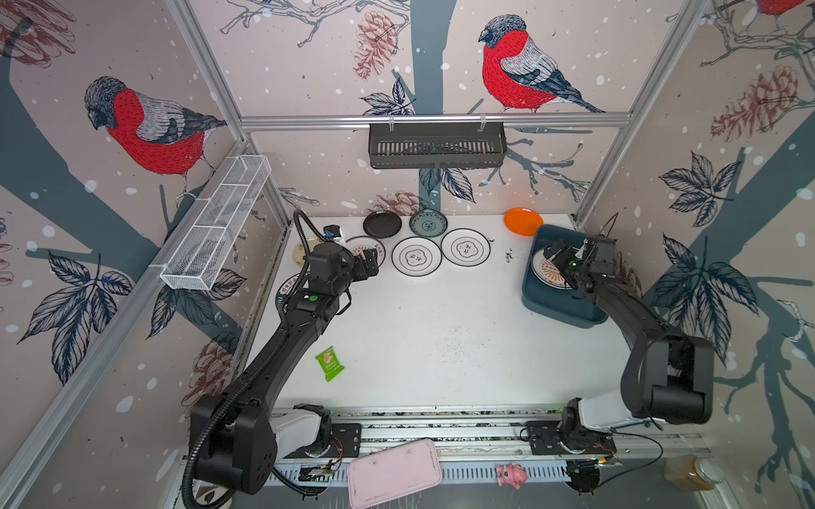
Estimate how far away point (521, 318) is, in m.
0.97
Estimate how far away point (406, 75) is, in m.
0.88
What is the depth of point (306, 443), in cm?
60.5
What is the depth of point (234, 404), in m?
0.41
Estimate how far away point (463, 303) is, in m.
0.99
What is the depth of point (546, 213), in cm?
121.9
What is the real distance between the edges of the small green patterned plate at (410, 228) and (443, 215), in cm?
14.4
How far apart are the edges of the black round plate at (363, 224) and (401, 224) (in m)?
0.15
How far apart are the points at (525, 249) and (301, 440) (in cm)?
89.3
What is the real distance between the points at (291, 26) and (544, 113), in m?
0.74
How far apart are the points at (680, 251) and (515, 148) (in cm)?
54.6
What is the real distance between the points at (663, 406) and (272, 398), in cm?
56.1
